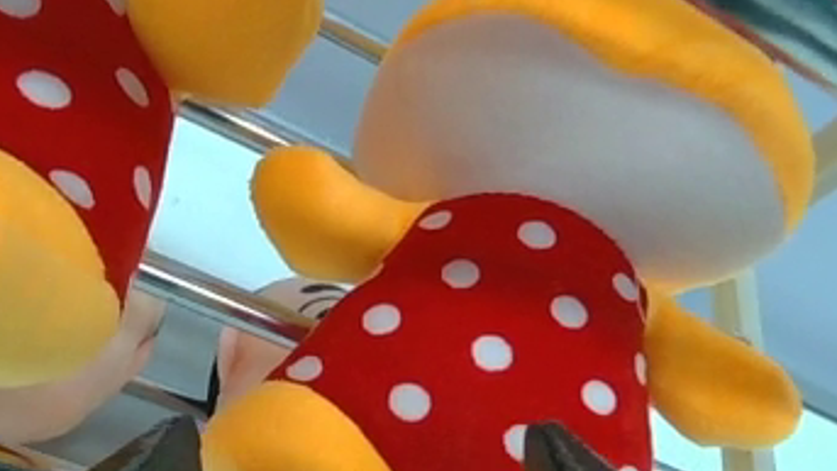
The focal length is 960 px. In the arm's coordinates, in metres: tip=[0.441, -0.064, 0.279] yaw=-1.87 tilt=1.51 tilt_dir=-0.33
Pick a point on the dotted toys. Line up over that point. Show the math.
Dotted toys: at (467, 342)
Going straight down, the gripper lands at: (365, 438)
Gap right in the picture ≈ 0.031 m
Gap up in the picture ≈ 0.039 m
Picture right, in the arm's axes = (cos(yaw), sin(yaw)) = (cos(-1.87), sin(-1.87)) = (-0.295, -0.956)
Picture up, in the arm's axes = (-sin(yaw), cos(yaw)) = (0.956, -0.295)
Move = gap right × picture right + gap up × picture up = 0.031 × (-0.295, -0.956) + 0.039 × (0.956, -0.295) = (0.028, -0.041) m
Goal = tip + move = (0.441, -0.064) + (0.028, -0.041) = (0.469, -0.105) m
Length of the move = √(0.028² + (-0.041)²) = 0.050 m
Lined up before the move (within 0.02 m)? 0.050 ≥ 0.02, so no
